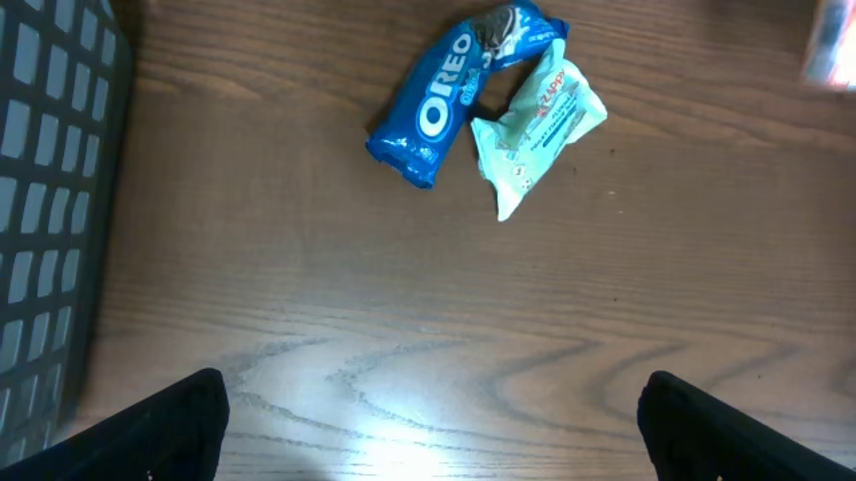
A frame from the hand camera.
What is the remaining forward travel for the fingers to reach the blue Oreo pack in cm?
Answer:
28.1
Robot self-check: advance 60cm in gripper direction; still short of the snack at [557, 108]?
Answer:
No.
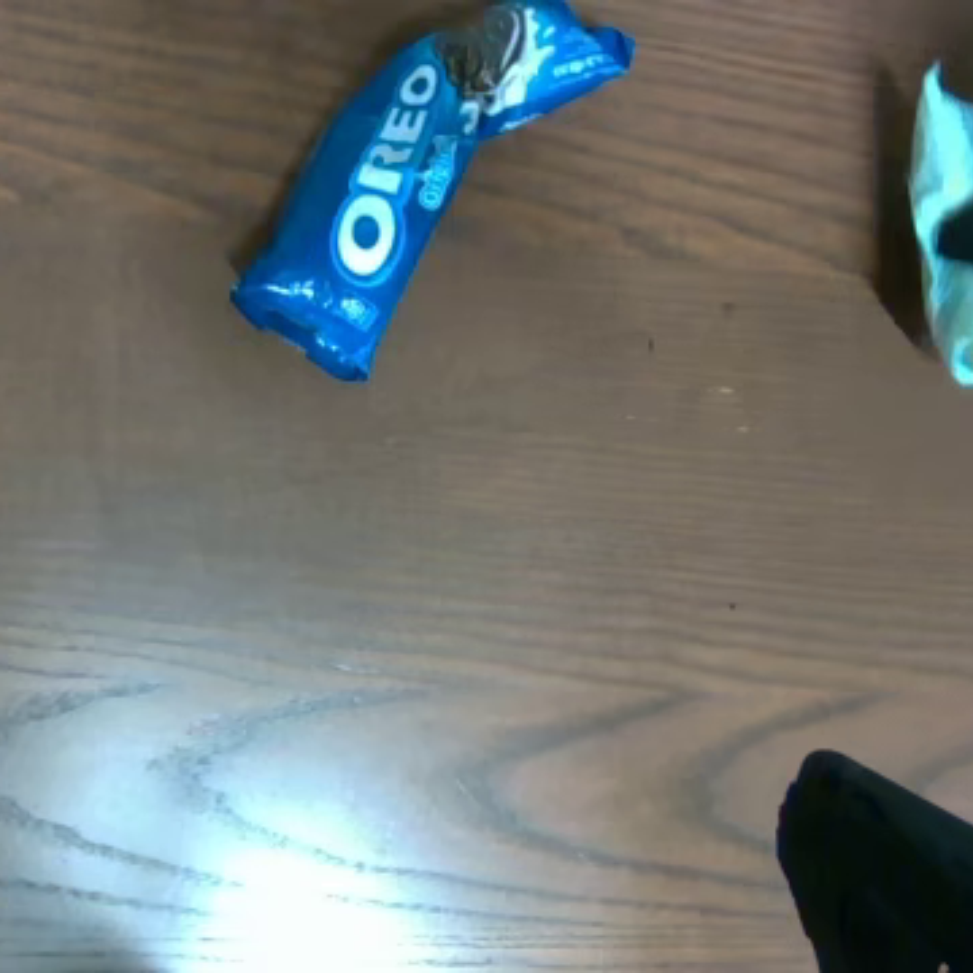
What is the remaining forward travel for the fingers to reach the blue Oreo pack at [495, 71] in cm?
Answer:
28.1
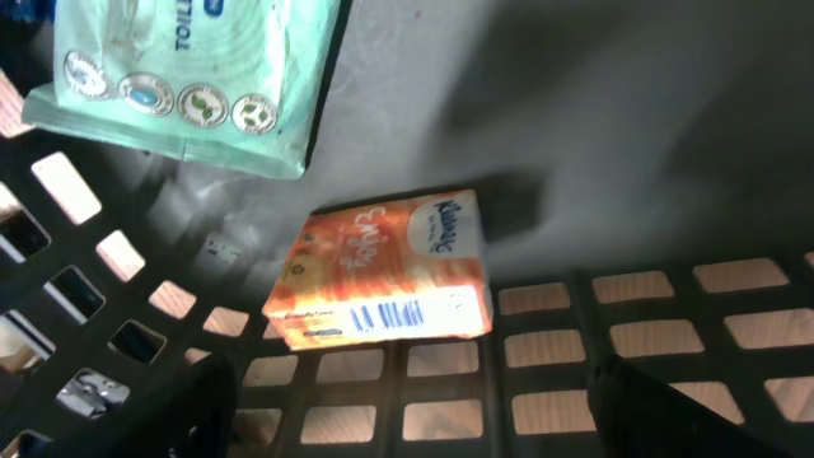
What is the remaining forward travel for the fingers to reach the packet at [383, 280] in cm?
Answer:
4.4
